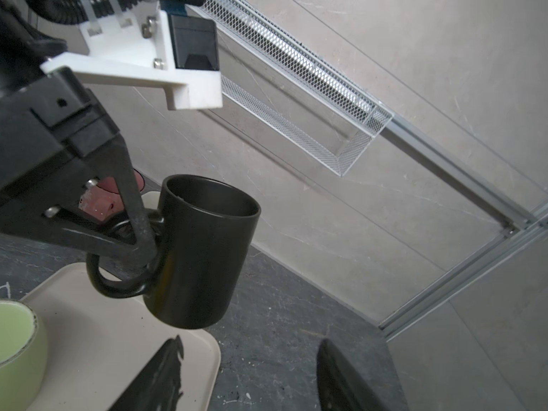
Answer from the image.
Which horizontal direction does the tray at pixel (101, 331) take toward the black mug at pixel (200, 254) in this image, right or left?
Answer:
right
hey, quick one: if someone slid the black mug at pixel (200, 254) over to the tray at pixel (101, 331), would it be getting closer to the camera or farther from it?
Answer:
farther
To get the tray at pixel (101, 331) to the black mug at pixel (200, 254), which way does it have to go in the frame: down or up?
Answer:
up
